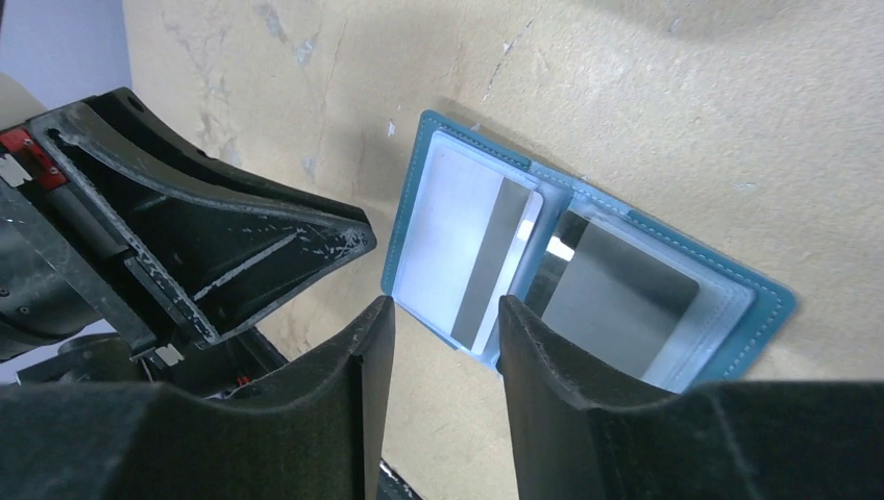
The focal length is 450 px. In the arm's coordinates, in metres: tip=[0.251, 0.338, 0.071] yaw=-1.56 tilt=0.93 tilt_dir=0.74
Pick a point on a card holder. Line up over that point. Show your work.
Card holder: pixel (508, 228)
Going straight down, the gripper lands at: (529, 271)
Offset right in the picture ≈ -0.010 m
Offset up in the picture ≈ 0.016 m
Picture right, in the arm's axes = (cos(yaw), sin(yaw)) = (cos(-1.56), sin(-1.56)) = (0.011, -1.000)
Picture up, in the arm's axes = (-sin(yaw), cos(yaw)) = (1.000, 0.011)
Move = offset right * picture right + offset up * picture up = -0.010 * (0.011, -1.000) + 0.016 * (1.000, 0.011) = (0.016, 0.010) m
New position = tip + move = (0.251, 0.338) + (0.016, 0.010) = (0.267, 0.348) m
Length of the move = sqrt(0.016^2 + 0.010^2) = 0.019 m
Lined up to begin with (within 0.02 m)? 0.019 < 0.02, so yes
